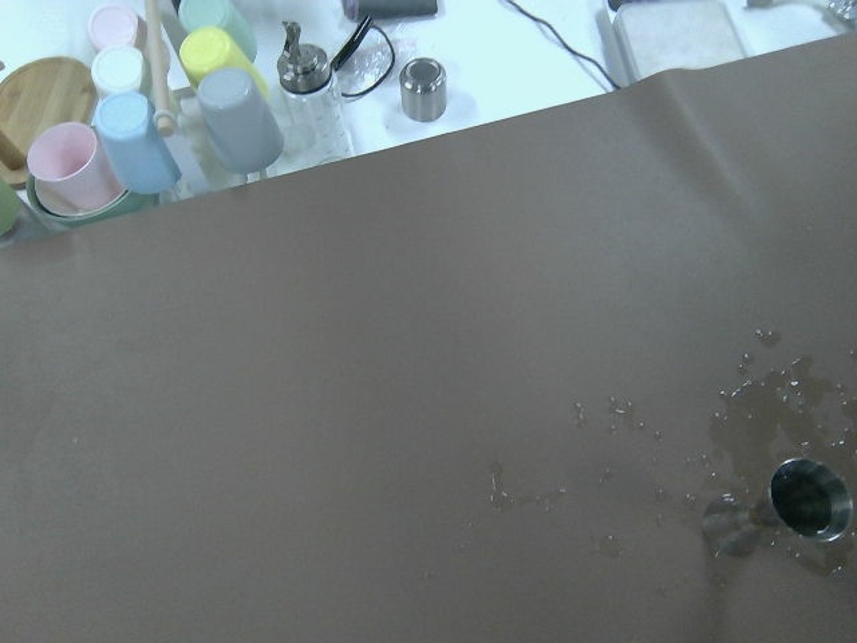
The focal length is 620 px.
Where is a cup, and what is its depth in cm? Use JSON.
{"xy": [67, 160], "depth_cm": 65.7}
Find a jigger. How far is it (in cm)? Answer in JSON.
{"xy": [739, 525], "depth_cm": 46.6}
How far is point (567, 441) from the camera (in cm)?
49.9
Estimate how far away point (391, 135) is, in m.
0.777
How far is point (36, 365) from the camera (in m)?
0.547
